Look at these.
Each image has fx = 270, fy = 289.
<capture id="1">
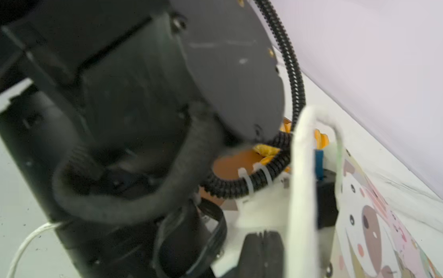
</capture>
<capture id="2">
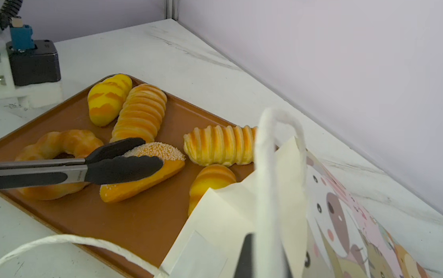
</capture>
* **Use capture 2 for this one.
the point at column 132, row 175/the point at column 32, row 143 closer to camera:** point at column 132, row 175
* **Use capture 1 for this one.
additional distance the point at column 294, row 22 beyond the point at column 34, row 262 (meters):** 0.331
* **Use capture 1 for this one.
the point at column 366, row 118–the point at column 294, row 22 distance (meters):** 0.303
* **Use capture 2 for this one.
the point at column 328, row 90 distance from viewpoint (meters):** 0.537
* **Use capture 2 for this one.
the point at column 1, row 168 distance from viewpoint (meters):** 0.270
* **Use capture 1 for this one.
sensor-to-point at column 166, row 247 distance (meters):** 0.132
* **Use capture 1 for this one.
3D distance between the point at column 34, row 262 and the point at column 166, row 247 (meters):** 0.281
